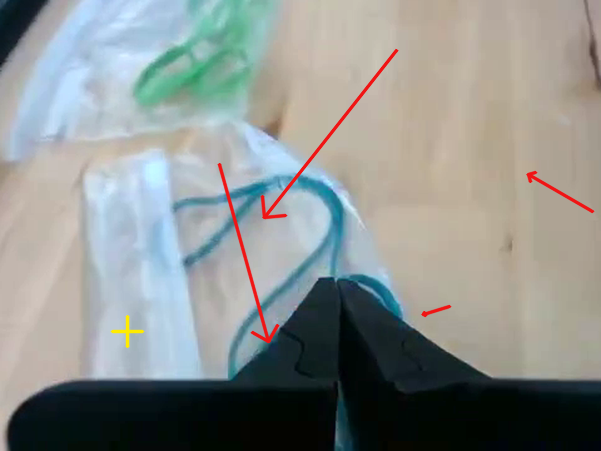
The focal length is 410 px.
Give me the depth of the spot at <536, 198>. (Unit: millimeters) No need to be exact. About 129 millimetres
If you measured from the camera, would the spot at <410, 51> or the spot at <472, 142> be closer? The spot at <472, 142>
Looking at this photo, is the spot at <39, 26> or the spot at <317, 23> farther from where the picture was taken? The spot at <39, 26>
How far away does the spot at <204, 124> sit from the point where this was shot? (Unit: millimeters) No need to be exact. About 190 millimetres
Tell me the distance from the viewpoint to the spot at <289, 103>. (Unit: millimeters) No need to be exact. About 184 millimetres
